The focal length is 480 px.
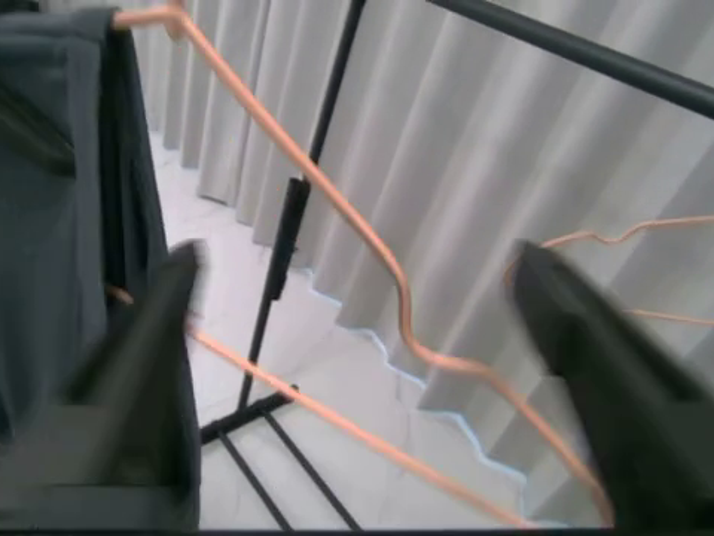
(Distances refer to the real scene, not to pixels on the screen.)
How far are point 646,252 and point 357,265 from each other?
0.860m

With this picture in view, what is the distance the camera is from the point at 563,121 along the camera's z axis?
3.648 feet

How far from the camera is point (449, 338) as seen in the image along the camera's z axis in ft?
4.844

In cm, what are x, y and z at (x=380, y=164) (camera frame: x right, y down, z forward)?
(6.9, -32.5, 151.4)

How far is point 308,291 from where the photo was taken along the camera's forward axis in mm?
1851

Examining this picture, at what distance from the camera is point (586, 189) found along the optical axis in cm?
111.6

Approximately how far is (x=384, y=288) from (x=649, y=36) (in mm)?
988

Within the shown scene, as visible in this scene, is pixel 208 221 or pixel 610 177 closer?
pixel 610 177

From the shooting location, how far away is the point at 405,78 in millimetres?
1362

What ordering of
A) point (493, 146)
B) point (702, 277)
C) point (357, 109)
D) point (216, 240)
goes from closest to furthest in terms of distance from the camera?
point (702, 277) < point (493, 146) < point (357, 109) < point (216, 240)

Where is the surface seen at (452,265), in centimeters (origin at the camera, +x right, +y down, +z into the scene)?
(27.5, -0.7, 141.4)

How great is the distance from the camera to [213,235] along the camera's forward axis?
6.328ft

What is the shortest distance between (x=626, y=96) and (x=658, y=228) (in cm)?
27.9

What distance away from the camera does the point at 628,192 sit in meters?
1.062

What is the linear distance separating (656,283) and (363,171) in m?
0.861

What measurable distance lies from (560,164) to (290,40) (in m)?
1.006

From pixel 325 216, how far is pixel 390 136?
422mm

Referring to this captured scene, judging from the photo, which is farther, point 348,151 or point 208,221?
point 208,221

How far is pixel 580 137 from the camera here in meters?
1.089

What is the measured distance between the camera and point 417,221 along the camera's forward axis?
4.875 ft

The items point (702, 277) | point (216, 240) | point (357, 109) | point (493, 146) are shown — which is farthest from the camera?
point (216, 240)

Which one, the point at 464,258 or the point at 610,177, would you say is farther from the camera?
the point at 464,258

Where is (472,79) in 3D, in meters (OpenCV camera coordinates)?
(0.291, -0.480, 1.238)
